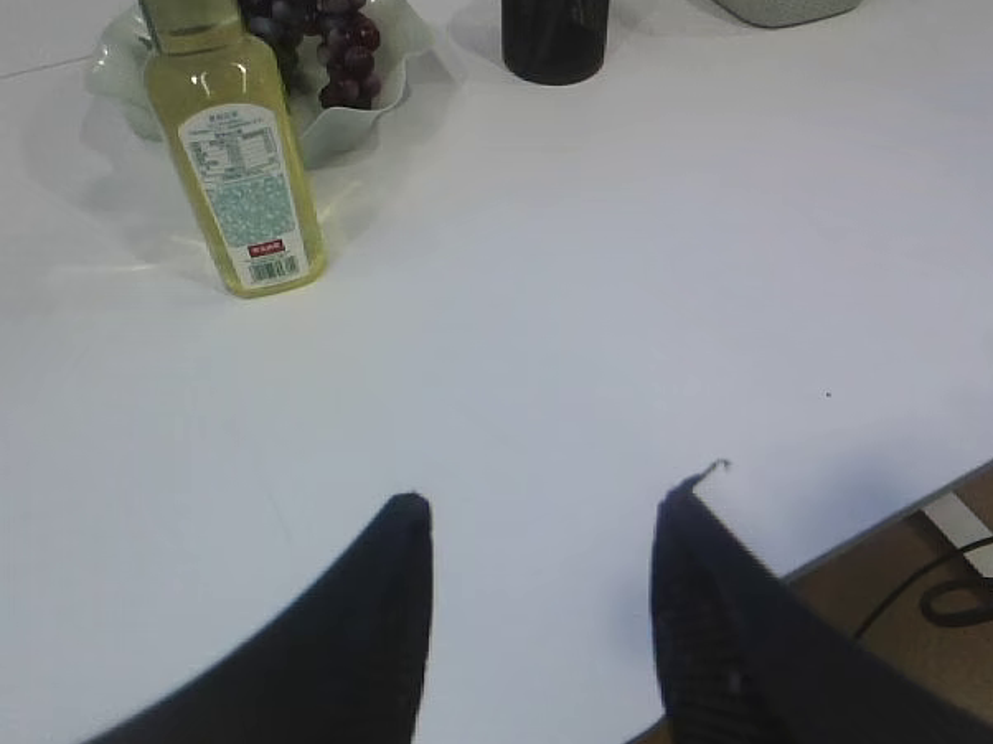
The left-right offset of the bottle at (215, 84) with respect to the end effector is 14.6 cm to the left.
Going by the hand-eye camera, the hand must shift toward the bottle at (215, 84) up.
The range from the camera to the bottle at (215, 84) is 37.0 cm.
